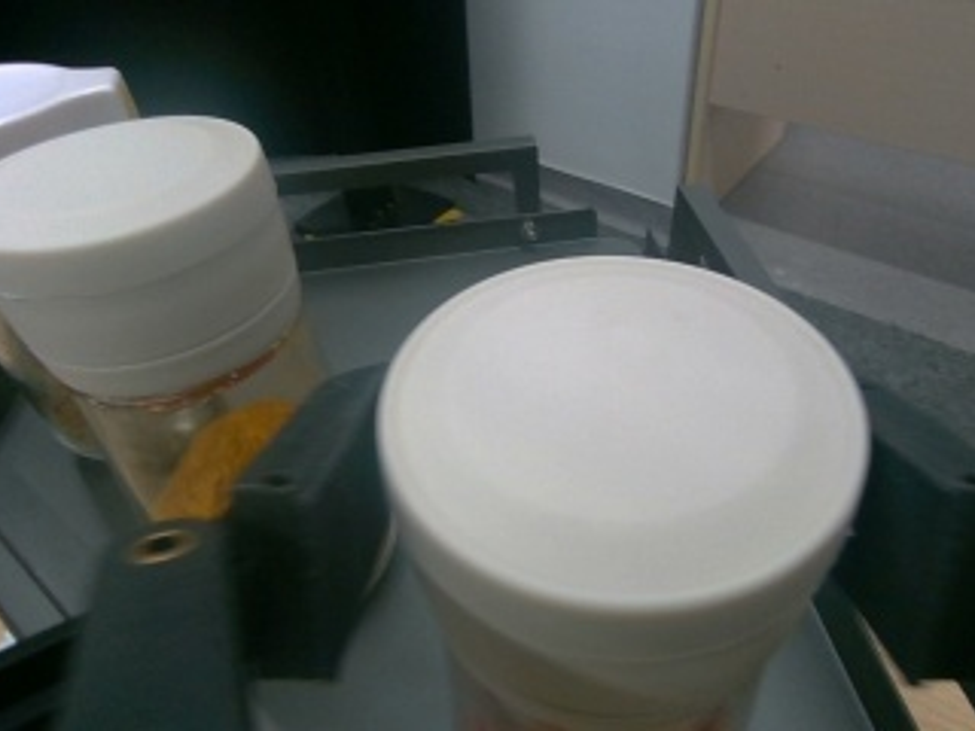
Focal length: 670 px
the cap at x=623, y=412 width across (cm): 5.7
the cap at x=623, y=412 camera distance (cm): 8.3
